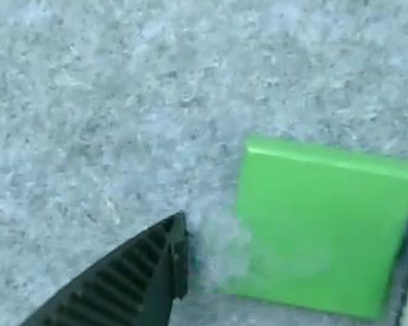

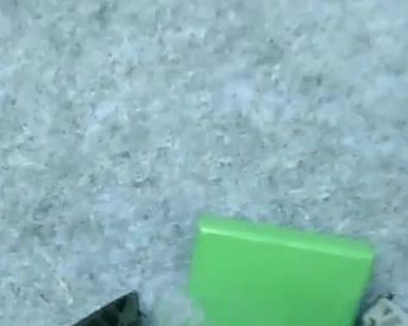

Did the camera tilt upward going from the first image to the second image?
Yes.
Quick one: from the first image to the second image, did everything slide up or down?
Down.
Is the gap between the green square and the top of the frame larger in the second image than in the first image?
Yes.
